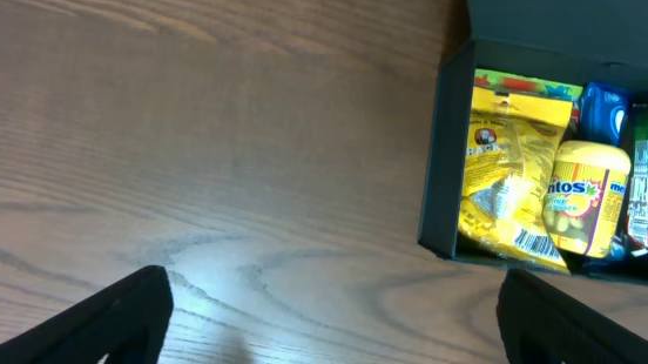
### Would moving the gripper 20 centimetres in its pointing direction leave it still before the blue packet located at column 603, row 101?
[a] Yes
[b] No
a

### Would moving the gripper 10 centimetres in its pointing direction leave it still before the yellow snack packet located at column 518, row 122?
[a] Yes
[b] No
a

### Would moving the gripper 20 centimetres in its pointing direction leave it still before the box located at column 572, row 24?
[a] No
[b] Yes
b

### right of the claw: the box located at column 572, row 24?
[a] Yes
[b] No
a

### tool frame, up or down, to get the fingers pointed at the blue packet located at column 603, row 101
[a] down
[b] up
a

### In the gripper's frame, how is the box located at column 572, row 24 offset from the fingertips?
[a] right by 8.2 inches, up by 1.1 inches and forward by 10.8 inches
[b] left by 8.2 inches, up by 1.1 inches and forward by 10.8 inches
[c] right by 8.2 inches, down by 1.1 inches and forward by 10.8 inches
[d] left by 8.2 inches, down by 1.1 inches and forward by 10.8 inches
a

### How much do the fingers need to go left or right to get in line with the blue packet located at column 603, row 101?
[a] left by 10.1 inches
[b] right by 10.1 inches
b

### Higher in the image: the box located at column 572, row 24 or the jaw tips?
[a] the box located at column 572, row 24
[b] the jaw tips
a

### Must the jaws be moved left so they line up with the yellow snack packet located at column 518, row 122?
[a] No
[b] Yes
a

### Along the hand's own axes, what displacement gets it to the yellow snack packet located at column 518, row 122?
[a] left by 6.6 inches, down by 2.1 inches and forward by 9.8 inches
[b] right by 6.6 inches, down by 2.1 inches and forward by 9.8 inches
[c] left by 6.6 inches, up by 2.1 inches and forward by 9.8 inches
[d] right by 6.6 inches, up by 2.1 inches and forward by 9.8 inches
b

